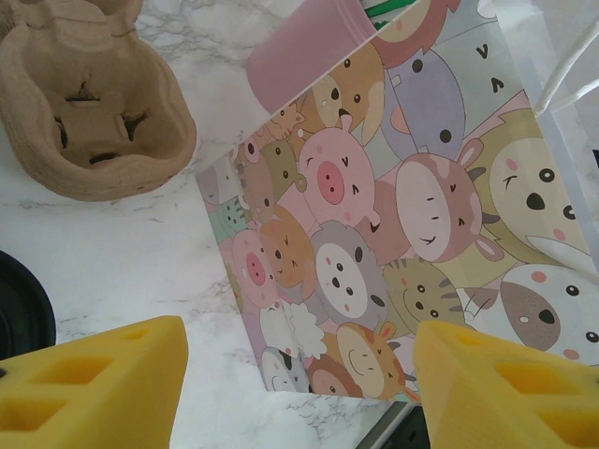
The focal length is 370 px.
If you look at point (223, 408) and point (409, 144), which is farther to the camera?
point (223, 408)

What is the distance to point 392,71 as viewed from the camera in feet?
0.60

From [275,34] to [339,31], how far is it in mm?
95

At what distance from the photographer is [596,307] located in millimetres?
143

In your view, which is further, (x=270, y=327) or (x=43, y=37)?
(x=270, y=327)

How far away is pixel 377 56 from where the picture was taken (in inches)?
7.39

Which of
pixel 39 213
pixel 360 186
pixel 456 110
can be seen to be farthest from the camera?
pixel 39 213

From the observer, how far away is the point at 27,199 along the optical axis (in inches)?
9.79

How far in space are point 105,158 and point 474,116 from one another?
0.767 ft

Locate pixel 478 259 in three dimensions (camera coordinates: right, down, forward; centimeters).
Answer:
(8.4, 1.7, 17.0)

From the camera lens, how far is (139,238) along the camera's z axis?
0.961 ft

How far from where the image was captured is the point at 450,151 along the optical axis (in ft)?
0.55

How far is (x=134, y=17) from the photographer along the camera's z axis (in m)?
0.26

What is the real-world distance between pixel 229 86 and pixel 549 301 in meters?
0.36

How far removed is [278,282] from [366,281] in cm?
8.6

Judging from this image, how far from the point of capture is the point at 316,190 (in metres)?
0.24

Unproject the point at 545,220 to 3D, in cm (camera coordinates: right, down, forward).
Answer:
(10.0, -0.1, 14.8)

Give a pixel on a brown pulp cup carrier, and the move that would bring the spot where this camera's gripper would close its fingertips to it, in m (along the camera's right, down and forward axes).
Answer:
[89, 123], offset (-0.148, -0.100, 0.160)
